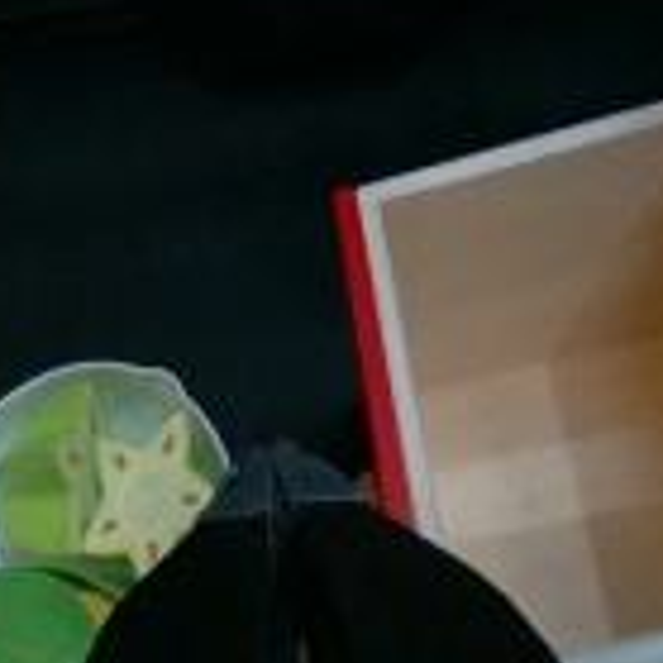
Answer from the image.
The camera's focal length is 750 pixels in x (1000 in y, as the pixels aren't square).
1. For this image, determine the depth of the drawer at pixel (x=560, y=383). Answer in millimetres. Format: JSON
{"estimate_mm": 286}
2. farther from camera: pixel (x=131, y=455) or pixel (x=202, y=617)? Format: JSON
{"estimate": "pixel (x=131, y=455)"}
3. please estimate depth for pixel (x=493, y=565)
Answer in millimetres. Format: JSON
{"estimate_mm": 256}
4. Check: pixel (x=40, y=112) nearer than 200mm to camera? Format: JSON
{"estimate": false}
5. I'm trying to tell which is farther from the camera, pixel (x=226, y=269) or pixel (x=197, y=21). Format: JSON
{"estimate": "pixel (x=197, y=21)"}
